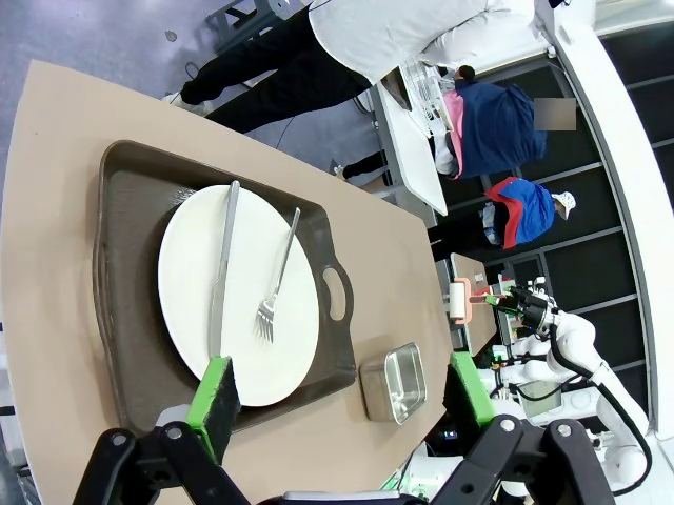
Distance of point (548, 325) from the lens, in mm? about 938 mm
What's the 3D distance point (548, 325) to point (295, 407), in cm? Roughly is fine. about 81 cm
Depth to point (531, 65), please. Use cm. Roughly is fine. about 389 cm
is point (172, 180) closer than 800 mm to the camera yes
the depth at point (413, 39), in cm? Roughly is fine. about 100 cm
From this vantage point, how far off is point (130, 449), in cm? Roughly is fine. about 8 cm
